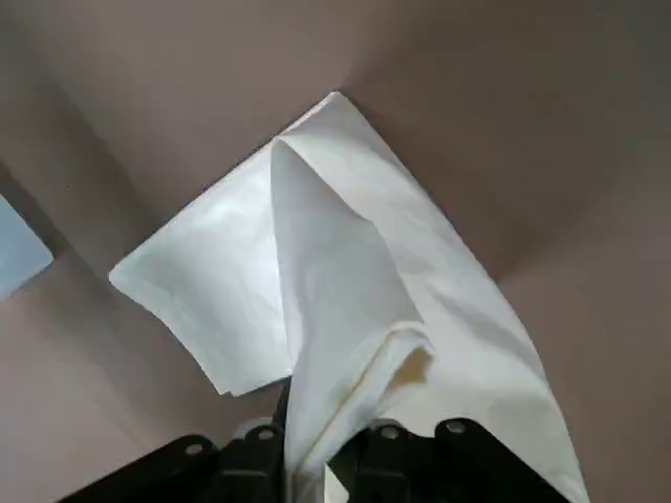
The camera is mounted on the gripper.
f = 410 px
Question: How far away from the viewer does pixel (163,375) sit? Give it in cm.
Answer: roughly 60.5 cm

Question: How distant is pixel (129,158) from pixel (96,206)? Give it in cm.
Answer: roughly 9.0 cm

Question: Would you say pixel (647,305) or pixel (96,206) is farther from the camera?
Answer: pixel (96,206)

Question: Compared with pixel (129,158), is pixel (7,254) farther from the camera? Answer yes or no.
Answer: yes

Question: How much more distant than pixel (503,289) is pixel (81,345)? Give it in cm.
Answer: roughly 21.4 cm

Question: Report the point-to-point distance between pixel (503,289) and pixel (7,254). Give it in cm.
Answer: roughly 60.9 cm

